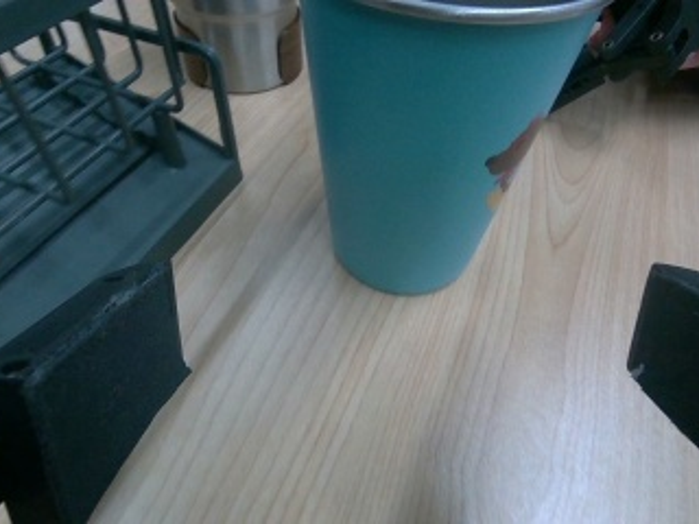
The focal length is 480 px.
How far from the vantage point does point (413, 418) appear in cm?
15.5

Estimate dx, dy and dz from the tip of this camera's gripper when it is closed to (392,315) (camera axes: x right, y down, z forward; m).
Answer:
(0.004, 0.013, 0.066)

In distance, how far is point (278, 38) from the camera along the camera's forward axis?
0.834 ft

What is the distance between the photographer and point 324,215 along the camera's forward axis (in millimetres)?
211

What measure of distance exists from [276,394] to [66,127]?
12.0 centimetres

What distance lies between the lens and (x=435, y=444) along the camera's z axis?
150mm

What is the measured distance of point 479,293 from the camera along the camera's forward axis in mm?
187

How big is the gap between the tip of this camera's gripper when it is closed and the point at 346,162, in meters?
0.05

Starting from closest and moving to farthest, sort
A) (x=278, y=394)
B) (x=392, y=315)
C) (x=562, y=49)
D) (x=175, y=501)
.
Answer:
(x=562, y=49), (x=175, y=501), (x=278, y=394), (x=392, y=315)

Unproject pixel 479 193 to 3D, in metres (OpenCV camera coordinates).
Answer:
(0.039, -0.021, 0.141)

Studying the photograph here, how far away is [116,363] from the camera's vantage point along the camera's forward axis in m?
0.07

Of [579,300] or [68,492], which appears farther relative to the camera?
[579,300]

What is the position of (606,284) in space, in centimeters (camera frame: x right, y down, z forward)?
(10.5, 0.9, 19.1)

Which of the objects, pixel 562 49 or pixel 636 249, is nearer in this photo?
pixel 562 49

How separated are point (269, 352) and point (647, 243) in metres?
0.17

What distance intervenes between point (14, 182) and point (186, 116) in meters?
0.11

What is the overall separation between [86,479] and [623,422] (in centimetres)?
15.8

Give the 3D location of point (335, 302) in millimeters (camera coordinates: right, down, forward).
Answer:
(-5, 15, 183)

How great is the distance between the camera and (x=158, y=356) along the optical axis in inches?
3.22

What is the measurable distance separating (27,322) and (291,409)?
89mm

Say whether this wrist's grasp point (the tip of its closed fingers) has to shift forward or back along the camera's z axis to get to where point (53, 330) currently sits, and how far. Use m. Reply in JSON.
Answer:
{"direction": "back", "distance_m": 0.049}

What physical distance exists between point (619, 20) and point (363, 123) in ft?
0.61

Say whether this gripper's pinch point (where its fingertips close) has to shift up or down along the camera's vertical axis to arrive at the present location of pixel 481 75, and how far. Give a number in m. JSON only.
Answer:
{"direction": "up", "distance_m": 0.049}

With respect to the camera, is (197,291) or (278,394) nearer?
(278,394)

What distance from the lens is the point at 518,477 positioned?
14.4cm

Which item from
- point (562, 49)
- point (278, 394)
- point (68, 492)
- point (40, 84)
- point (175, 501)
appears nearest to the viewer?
point (68, 492)

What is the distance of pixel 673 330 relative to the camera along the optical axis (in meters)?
0.08
